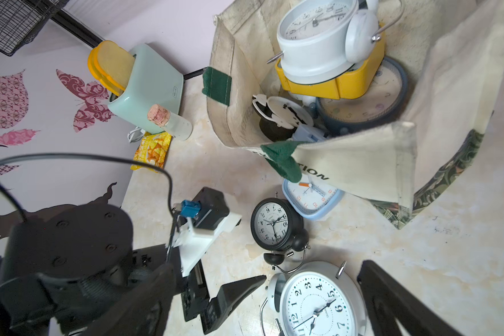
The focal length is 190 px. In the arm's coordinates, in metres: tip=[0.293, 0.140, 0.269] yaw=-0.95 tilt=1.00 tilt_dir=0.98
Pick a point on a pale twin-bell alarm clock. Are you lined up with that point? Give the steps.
Pale twin-bell alarm clock: pixel (317, 301)
Spot straight below the gripper: (346, 267)
Error right in the picture ≈ -0.039 m
Error up in the picture ≈ -0.041 m
Picture right, in the arm's axes = (cos(yaw), sin(yaw)) = (cos(-0.95), sin(-0.95)) = (0.582, -0.813)
Picture up, in the arm's axes = (-sin(yaw), cos(yaw)) = (0.813, 0.582)
Move = error right * picture right + error up * picture up = -0.039 * (0.582, -0.813) + (-0.041) * (0.813, 0.582) = (-0.056, 0.008) m
Target = tip + move = (0.293, 0.140) + (-0.056, 0.008) = (0.237, 0.148) m
Length of the move = sqrt((-0.056)^2 + 0.008^2) = 0.057 m
Lined up (within 0.02 m)? 0.057 >= 0.02, so no
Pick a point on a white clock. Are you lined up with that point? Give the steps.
White clock: pixel (324, 37)
Spot straight below the gripper: (346, 267)
Error right in the picture ≈ 0.039 m, after correcting for the viewing angle (in raw pixels, the point is left of the landing spot)
Error up in the picture ≈ 0.220 m
Picture right, in the arm's axes = (cos(yaw), sin(yaw)) = (cos(-0.95), sin(-0.95)) = (0.582, -0.813)
Picture up, in the arm's axes = (-sin(yaw), cos(yaw)) = (0.813, 0.582)
Move = error right * picture right + error up * picture up = 0.039 * (0.582, -0.813) + 0.220 * (0.813, 0.582) = (0.202, 0.096) m
Target = tip + move = (0.293, 0.140) + (0.202, 0.096) = (0.495, 0.236) m
Length of the move = sqrt(0.202^2 + 0.096^2) = 0.224 m
Lined up (within 0.02 m)? 0.224 >= 0.02, so no
